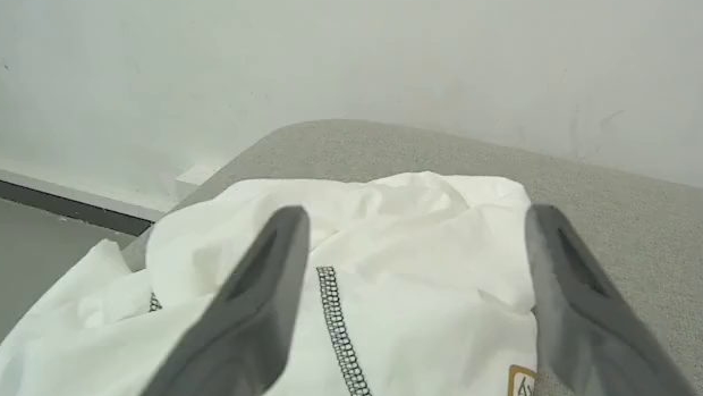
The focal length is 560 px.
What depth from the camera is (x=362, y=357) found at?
237mm

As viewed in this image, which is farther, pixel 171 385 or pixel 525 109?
pixel 525 109

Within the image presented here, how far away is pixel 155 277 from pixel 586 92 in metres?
0.49

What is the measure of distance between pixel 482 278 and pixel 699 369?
0.398 feet

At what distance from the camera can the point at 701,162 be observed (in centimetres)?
58.5

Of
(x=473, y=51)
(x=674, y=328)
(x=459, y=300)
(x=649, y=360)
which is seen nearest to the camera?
(x=649, y=360)

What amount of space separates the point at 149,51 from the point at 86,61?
12.0 cm

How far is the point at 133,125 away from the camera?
2.951 ft

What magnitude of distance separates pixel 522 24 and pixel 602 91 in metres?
0.12

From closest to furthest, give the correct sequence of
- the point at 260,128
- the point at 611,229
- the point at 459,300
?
1. the point at 459,300
2. the point at 611,229
3. the point at 260,128

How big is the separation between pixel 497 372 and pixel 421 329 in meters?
0.04

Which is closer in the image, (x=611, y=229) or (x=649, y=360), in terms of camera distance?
(x=649, y=360)

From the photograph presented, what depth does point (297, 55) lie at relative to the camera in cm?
71.7

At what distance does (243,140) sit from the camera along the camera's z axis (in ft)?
2.71

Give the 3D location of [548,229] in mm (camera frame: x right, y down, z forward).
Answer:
(34, 6, 96)

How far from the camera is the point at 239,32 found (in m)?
0.73

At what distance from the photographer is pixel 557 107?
2.029 feet

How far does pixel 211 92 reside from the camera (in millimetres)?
805

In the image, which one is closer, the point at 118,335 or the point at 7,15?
the point at 118,335

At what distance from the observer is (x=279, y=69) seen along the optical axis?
0.74m

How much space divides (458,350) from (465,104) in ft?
1.55

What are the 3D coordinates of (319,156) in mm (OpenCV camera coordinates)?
(-27, -35, 479)

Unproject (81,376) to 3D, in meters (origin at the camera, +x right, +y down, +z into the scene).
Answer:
(-0.108, 0.071, 0.251)
